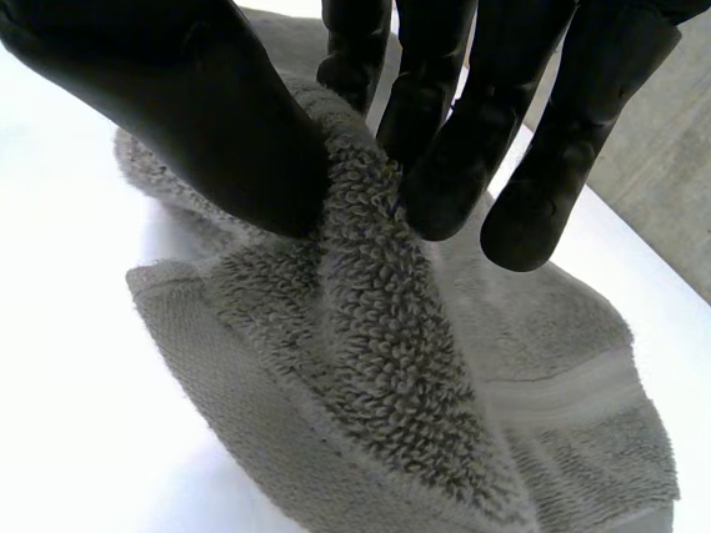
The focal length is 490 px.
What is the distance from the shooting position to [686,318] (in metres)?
0.502

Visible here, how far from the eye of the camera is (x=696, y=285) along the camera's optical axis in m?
0.543

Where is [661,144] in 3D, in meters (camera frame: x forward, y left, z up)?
(0.570, -0.361, 0.145)

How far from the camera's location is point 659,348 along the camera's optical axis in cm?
46.0

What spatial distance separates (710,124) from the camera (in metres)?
0.527

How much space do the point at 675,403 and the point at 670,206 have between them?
0.849 feet

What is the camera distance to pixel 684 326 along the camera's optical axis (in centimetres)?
49.3

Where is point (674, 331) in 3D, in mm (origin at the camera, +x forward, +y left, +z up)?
(484, -321, -65)

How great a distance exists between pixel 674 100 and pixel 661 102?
0.046 feet

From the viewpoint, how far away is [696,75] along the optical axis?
538 millimetres

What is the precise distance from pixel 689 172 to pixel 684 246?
3.29 inches

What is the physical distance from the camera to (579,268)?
0.515 meters

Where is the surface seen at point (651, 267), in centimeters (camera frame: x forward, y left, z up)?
(55.2, -33.9, -0.1)

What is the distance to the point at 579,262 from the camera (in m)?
0.522

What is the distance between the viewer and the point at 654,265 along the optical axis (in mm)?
558
